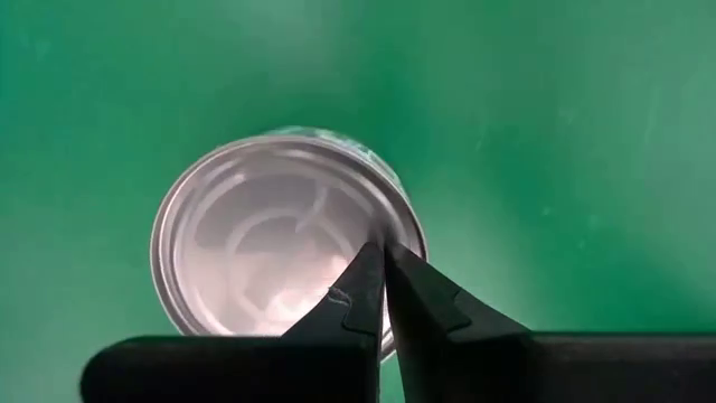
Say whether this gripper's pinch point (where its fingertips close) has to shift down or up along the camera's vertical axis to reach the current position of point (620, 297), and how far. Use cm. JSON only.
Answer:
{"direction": "down", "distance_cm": 2.0}

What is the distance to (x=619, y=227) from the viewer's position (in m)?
0.134

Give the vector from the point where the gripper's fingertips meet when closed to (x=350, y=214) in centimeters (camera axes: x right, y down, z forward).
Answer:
(-1.2, -1.3, 1.0)

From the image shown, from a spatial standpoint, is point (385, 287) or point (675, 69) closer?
point (385, 287)

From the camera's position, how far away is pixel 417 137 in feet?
0.422

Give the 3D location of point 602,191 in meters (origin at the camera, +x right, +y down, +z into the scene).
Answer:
(0.089, -0.002, 0.130)

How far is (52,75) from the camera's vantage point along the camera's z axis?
13.0 centimetres

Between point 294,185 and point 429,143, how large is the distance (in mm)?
49

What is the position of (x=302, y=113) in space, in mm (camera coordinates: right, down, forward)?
(-19, -30, 129)

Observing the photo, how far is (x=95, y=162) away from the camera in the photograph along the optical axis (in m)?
0.139

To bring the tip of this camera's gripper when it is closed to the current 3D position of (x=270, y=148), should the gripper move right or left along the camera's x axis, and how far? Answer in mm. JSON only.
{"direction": "left", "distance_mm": 37}

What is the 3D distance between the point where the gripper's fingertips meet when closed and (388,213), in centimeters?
1.6

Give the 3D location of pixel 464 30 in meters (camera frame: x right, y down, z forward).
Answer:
(0.035, -0.055, 0.118)

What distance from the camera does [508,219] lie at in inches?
5.33

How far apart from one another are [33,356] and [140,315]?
0.062 meters

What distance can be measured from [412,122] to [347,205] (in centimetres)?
3.8

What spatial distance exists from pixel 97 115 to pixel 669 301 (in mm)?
229

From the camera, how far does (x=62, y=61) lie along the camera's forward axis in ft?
0.420

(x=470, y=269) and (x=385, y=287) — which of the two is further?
(x=470, y=269)

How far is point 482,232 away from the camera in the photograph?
0.137 m

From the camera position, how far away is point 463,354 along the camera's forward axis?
0.052 m

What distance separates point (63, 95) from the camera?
132 millimetres

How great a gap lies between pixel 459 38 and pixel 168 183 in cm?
11.7

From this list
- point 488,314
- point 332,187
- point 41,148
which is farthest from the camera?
point 41,148

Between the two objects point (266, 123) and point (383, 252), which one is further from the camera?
point (266, 123)

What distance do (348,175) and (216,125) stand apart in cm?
5.5

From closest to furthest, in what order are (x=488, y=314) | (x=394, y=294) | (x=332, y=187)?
(x=488, y=314) < (x=394, y=294) < (x=332, y=187)
